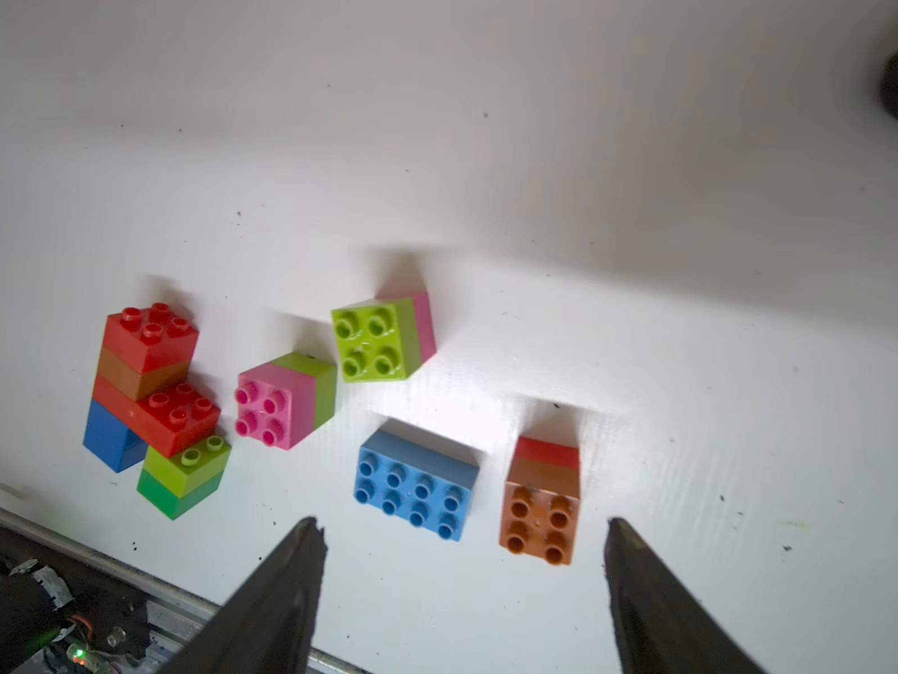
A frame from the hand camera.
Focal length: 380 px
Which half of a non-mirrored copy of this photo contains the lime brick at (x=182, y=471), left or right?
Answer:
left
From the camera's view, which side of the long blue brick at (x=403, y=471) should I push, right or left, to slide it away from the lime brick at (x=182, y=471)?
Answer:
left
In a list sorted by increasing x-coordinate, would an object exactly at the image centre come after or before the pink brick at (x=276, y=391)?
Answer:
after
